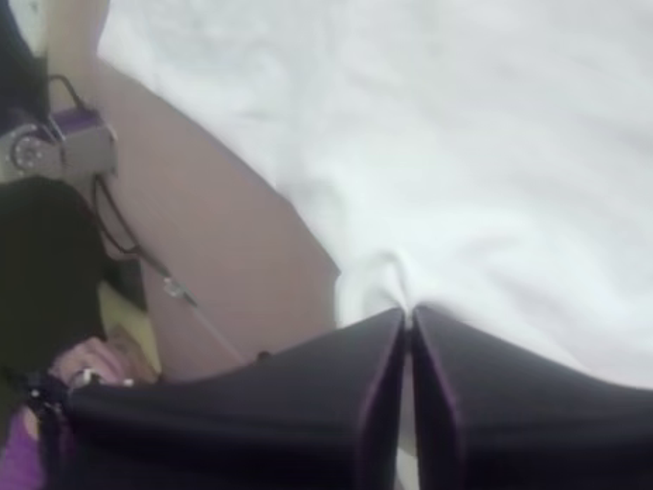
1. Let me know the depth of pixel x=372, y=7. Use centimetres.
About 19.9 centimeters from the camera.
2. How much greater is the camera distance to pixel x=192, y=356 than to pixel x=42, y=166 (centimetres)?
Pixel x=192, y=356 sits 9.6 centimeters further back.
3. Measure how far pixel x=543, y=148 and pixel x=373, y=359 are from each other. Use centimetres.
About 13.7 centimeters, straight-line.
